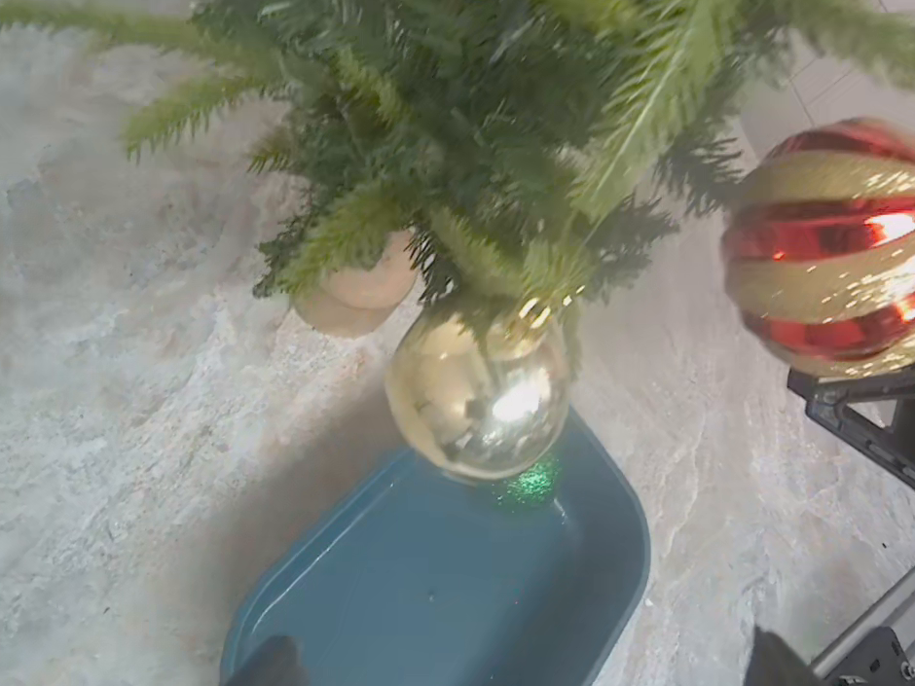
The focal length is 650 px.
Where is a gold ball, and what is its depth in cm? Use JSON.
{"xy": [472, 389], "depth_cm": 18.8}
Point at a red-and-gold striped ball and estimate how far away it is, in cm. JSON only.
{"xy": [856, 219], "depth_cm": 17.4}
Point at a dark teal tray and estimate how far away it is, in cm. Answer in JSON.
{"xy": [453, 608], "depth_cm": 40.1}
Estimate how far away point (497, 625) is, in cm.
41.2
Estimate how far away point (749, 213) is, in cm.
19.6
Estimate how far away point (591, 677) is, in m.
0.360
